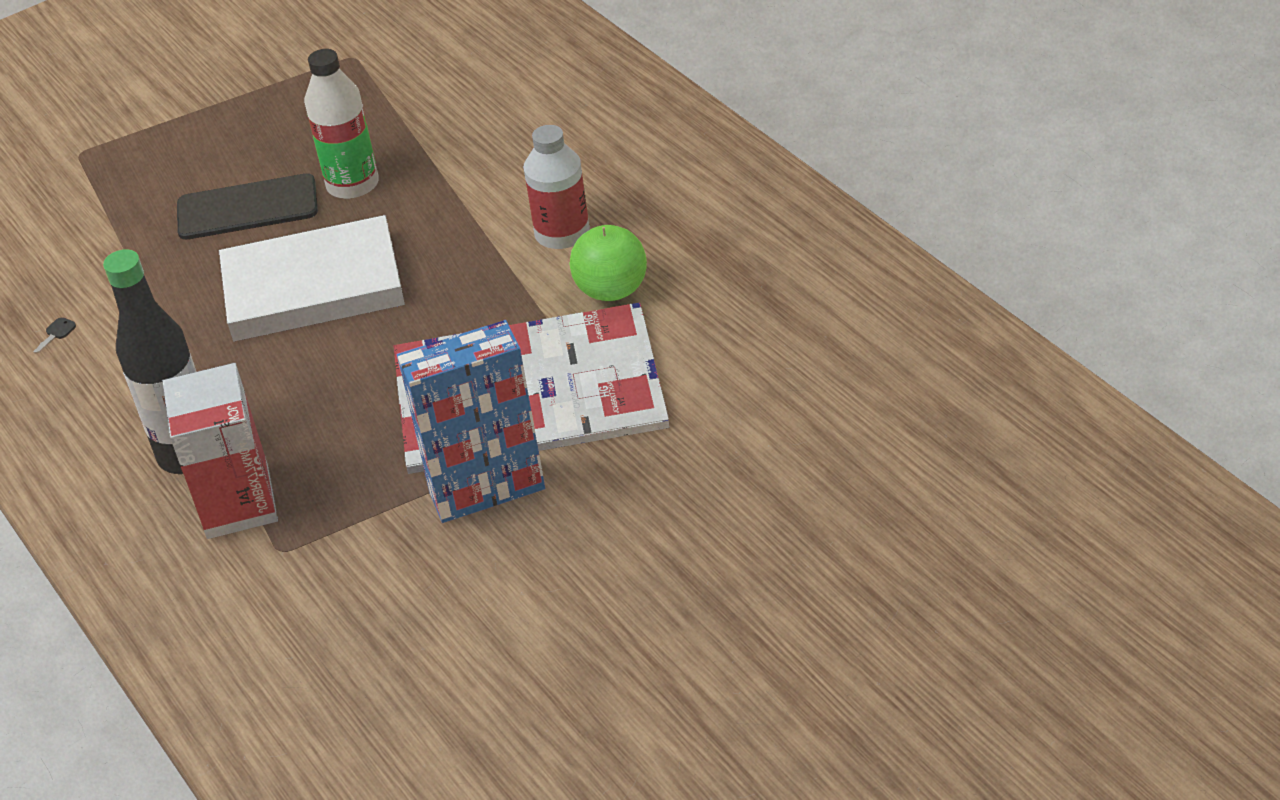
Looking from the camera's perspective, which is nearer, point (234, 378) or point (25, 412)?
point (234, 378)

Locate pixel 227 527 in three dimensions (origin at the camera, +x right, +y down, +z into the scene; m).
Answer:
(-0.363, 0.112, 1.770)

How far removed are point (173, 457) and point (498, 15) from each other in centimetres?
75.6

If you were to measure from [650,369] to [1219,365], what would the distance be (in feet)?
4.063

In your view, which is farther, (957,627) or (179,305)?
(179,305)

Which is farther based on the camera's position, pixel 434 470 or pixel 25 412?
pixel 25 412

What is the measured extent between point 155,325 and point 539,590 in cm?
40.3

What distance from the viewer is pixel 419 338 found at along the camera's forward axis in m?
1.939

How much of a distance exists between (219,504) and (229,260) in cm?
35.0

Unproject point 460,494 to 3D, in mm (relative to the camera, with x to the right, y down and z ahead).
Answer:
(-156, 82, 1748)

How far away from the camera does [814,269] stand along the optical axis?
196.1 centimetres

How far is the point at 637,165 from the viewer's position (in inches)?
82.81

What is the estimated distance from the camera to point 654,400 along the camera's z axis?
183.5 centimetres

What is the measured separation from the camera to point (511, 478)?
69.20 inches

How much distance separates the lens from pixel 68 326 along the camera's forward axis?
6.544 ft

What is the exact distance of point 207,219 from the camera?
6.850 feet

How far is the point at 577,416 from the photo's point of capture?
182.9 cm
